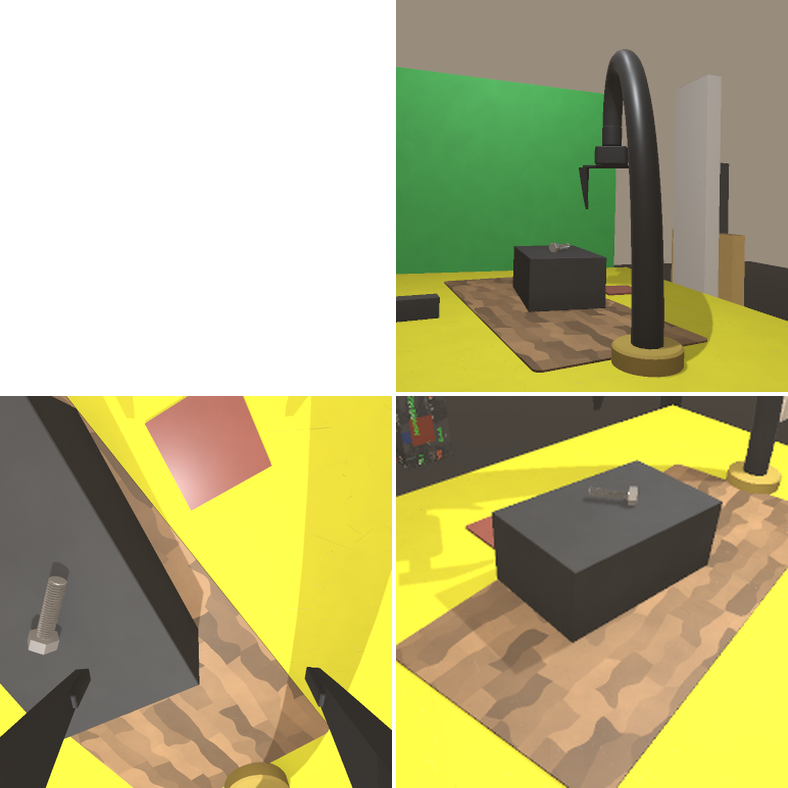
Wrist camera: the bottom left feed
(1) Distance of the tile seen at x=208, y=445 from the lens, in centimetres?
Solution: 26.9 cm
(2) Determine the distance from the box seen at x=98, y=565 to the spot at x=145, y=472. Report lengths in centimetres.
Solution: 11.7 cm
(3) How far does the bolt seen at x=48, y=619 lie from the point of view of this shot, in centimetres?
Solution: 21.1 cm
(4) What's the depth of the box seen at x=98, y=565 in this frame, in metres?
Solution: 0.212 m
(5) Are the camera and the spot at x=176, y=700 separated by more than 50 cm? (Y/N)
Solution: N
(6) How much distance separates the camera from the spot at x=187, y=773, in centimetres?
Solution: 42.3 cm
